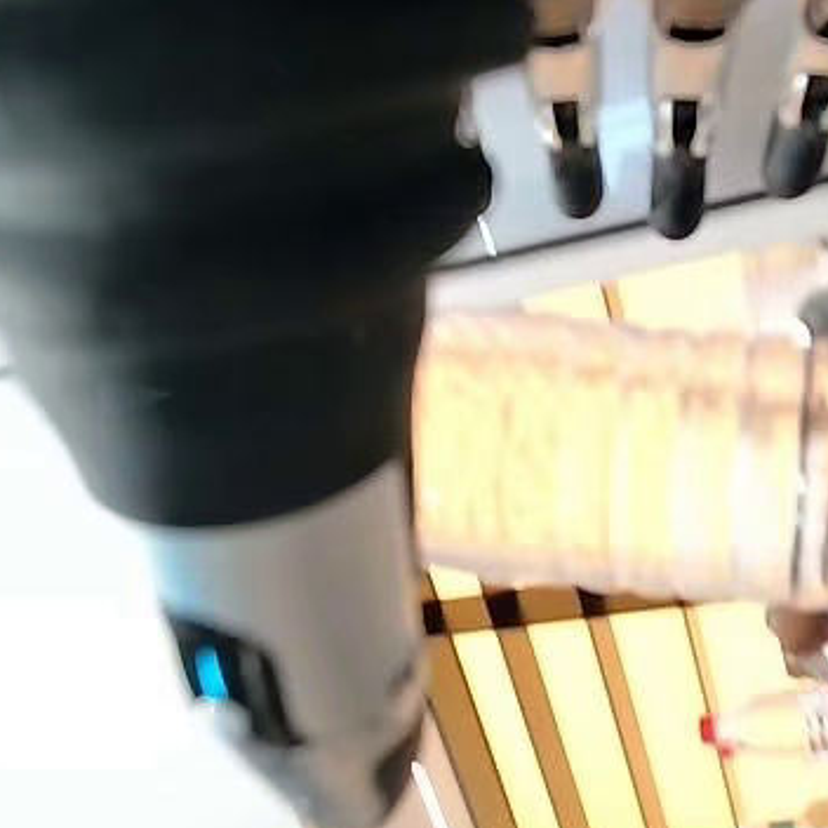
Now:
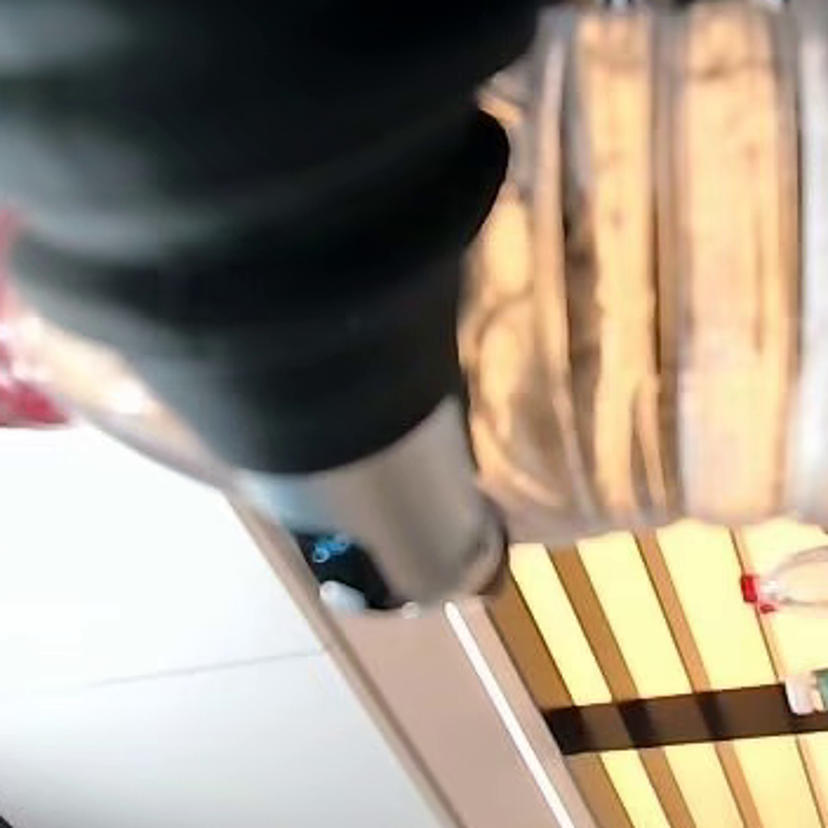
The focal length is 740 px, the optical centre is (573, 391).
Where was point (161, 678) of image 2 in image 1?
[99, 792]
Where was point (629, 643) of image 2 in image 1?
[588, 789]
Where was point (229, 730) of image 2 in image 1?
out of view
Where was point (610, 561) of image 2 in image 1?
[572, 693]
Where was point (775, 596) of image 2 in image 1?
[732, 739]
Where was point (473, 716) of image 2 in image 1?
out of view
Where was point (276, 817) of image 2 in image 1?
out of view
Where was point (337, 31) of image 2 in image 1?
on the gripper
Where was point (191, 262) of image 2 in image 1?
on the gripper
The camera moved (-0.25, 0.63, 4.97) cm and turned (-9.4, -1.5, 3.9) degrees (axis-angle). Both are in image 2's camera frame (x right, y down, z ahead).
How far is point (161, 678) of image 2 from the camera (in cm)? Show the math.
Same point in image 1: (99, 792)
Lens distortion: small
With the camera's turn undone = (99, 792) rotated by (9.4, 1.5, -3.9) degrees = (180, 669)
Disparity in x = 180 - 161 = 19 px
Pixels from centre = 180 - 573 = -393 px
Depth = (focal length * move right - pixels from centre * move ahead) / disparity = (740 * (-0.25) - (-393) * 4.97) / 19 = (-185 - (-1953.21)) / 19 = 1768.21 / 19 = 93.1 cm
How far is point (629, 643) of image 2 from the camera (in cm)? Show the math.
Same point in image 1: (588, 789)
Lens distortion: small
With the camera's turn undone = (588, 789) rotated by (9.4, 1.5, -3.9) degrees = (627, 642)
Disparity in x = 627 - 629 = -2 px, too small to triangulate
Estimated depth ~ 109.0 cm
